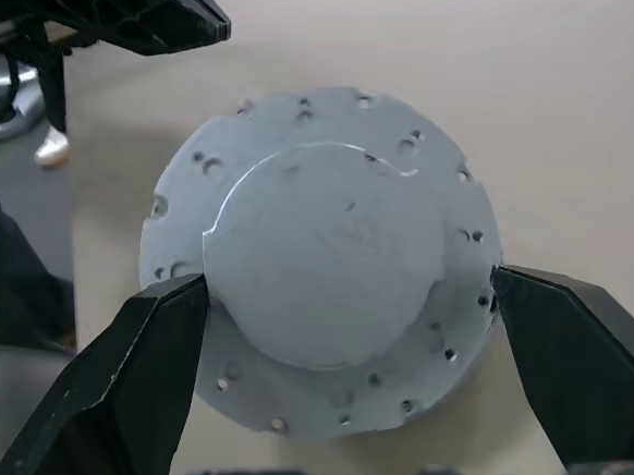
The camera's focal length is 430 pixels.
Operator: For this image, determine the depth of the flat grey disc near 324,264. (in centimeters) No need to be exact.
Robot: 9 centimeters
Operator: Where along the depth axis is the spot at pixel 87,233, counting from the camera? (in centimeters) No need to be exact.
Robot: 20 centimeters
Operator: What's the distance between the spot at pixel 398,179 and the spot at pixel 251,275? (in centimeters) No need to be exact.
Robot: 4 centimeters
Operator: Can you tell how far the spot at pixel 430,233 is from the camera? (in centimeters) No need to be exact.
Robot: 10 centimeters
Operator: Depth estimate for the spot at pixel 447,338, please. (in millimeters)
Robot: 97 millimeters
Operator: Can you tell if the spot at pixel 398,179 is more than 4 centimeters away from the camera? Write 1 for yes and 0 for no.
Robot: 1
